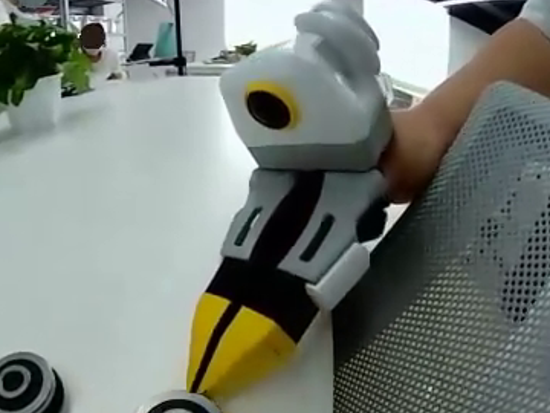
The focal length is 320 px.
3D dist pixel column 228, row 57 to pixel column 25, row 198:
411.0 cm
farther from lens, pixel column 49, row 149 or pixel column 228, row 57:
Pixel column 228, row 57
distance camera to pixel column 405, row 57:
477.2 cm
pixel column 26, row 103 depth estimate:
54.8 cm
pixel column 84, row 409 distance from lens:
11.2 cm
more distant: pixel column 234, row 338 or pixel column 25, row 198:
Pixel column 25, row 198
pixel column 234, row 338 ↔ pixel column 49, row 149 distance:
51.7 cm
